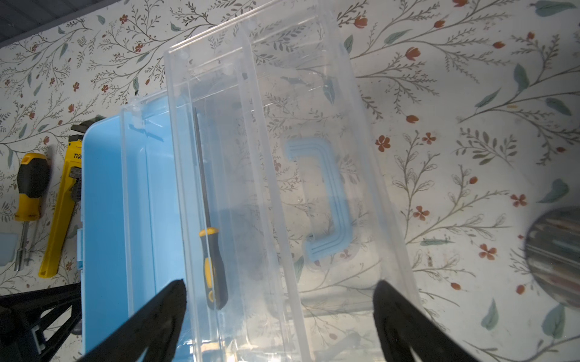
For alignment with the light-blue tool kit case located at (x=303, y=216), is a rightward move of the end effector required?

yep

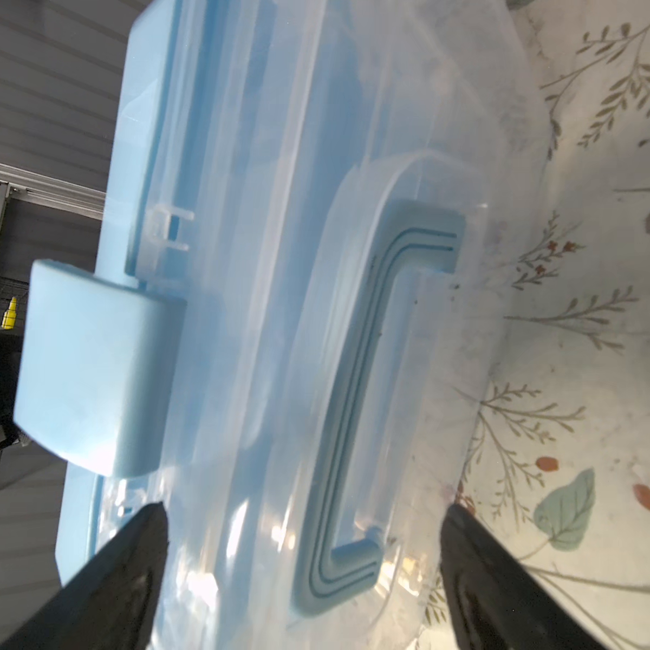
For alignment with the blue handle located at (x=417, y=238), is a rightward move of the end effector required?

yep

